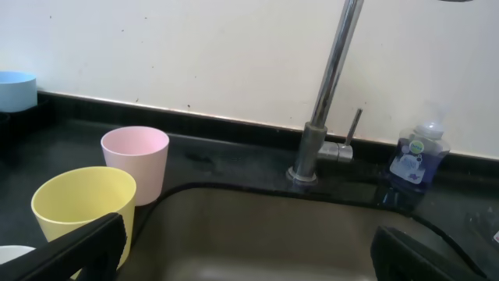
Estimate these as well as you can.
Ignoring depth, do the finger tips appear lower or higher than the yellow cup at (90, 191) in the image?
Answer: Lower
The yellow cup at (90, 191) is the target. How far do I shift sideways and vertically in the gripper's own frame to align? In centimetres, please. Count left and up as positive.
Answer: 15.7, -8.3
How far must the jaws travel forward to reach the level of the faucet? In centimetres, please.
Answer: 28.6
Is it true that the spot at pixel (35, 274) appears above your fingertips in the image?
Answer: No
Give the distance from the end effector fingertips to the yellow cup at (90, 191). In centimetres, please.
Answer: 21.6
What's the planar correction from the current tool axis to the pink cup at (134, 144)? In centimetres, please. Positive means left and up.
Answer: 15.2, -8.2
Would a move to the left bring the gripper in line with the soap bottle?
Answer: No
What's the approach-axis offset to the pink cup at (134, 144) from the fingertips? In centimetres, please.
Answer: 21.6
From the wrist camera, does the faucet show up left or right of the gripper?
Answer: right
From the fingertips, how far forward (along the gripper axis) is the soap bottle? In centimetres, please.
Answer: 30.8
